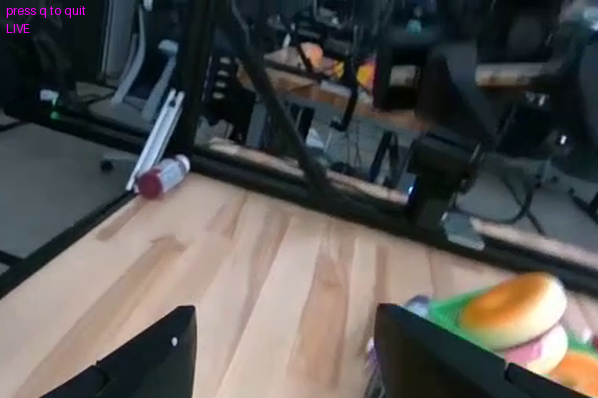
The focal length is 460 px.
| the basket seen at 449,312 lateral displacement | right by 0.160 metres |
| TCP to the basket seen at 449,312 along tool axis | 0.260 metres |
